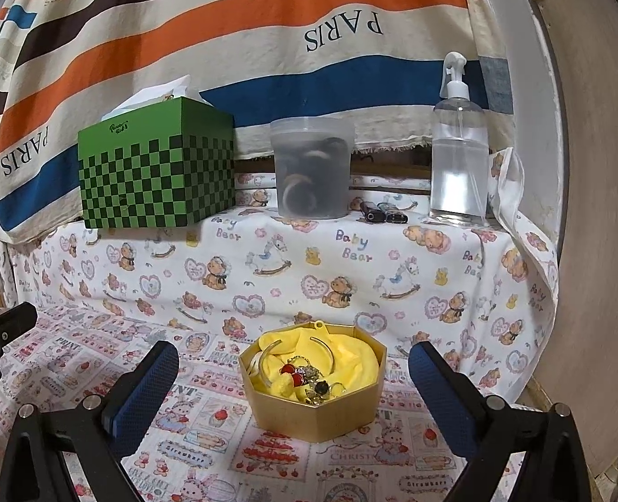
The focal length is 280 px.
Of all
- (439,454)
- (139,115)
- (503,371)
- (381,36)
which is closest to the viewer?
(439,454)

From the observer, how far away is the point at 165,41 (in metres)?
0.283

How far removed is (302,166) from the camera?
26.9cm

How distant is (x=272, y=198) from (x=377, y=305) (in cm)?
20.0

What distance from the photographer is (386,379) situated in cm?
24.4

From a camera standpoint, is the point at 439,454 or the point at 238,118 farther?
the point at 238,118

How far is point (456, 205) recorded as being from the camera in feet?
0.952

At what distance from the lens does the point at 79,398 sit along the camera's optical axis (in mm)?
169

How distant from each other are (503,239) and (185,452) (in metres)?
0.347

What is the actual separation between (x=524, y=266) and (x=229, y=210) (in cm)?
35.9

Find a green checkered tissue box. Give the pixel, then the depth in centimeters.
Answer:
(159,171), 24.2 centimeters

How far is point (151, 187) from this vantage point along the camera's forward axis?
0.248 m

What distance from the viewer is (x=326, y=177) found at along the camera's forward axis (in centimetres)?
27.4

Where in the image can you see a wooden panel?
(600,229)

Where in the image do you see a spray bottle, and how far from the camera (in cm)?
(459,157), 27.0 cm

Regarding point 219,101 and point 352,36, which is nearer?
point 352,36

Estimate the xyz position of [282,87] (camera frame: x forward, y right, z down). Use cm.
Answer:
(31.9, -3.2, -21.7)

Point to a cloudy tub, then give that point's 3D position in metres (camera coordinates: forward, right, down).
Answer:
[312,171], at (0.270, 0.004, -0.080)

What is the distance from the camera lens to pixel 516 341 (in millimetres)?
264

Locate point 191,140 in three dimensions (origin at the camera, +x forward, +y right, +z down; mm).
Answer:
(245, -117, -113)
